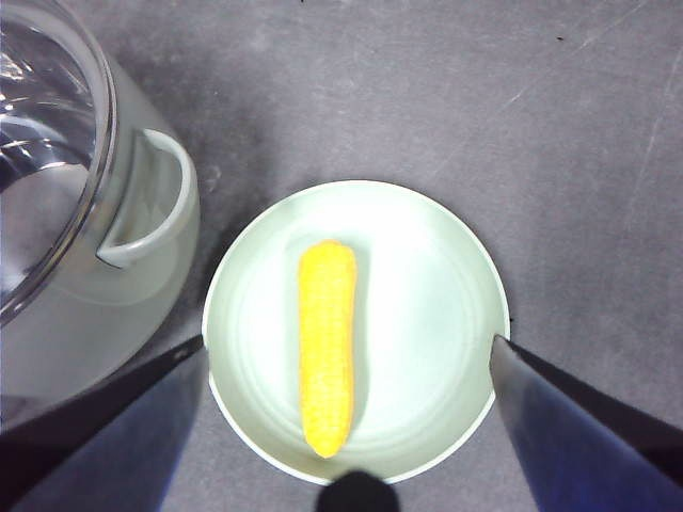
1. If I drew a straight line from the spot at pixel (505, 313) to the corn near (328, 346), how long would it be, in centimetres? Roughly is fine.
12 cm
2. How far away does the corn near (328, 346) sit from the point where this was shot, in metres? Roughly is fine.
0.30 m
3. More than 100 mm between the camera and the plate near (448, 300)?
Yes
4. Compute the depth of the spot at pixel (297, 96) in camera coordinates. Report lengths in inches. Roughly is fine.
16 in
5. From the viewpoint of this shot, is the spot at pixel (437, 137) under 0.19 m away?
No
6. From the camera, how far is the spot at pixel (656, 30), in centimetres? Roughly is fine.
41 cm
